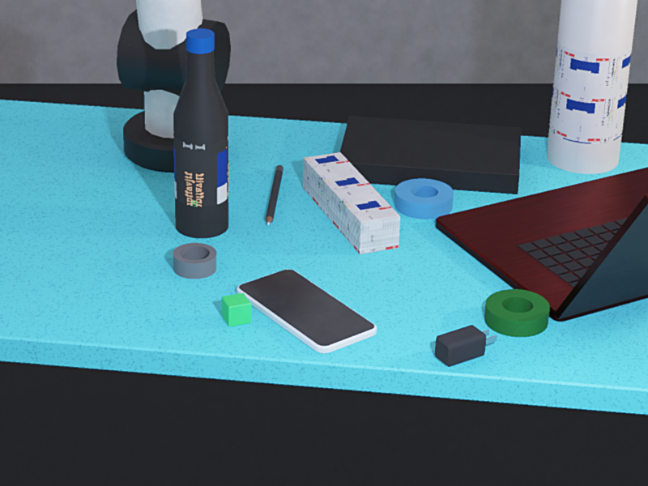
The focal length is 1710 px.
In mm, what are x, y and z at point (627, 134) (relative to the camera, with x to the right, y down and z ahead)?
(795, -286, 4490)

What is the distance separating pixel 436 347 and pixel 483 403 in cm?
168.2

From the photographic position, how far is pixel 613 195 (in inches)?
78.62

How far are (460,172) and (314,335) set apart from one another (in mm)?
391

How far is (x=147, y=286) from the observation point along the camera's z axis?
1806 mm

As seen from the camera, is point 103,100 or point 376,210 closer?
point 376,210

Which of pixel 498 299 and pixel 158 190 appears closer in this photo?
pixel 498 299

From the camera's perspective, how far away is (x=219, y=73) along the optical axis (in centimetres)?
204.9

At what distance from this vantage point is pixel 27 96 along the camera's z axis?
4.61 meters

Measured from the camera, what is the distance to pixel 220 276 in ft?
6.00

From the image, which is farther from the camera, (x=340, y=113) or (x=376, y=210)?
(x=340, y=113)

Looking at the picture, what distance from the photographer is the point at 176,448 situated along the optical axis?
318.2 cm

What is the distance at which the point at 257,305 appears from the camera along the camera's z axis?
1764 mm

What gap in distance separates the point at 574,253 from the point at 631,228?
252 millimetres

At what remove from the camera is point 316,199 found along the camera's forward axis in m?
1.98

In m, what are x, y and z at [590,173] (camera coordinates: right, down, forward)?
(0.323, -0.084, 2.075)

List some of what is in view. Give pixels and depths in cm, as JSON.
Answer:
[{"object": "phone", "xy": [307, 311], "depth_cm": 175.1}]

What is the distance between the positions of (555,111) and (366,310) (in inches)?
17.41
